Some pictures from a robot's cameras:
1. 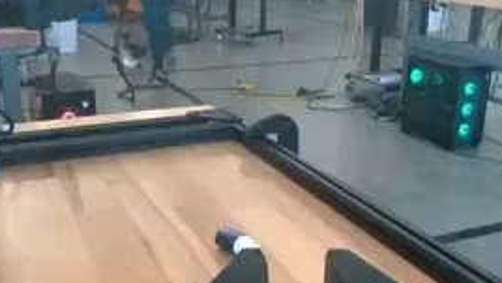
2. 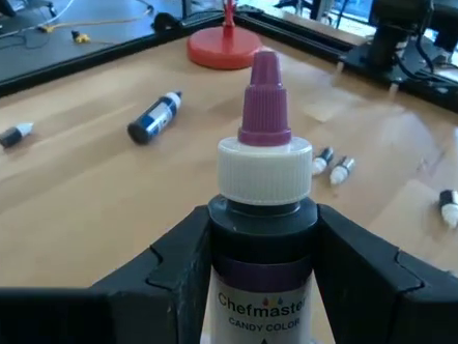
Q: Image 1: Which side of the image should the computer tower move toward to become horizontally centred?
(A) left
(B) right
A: A
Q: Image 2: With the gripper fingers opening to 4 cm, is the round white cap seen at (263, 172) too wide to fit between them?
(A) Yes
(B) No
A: B
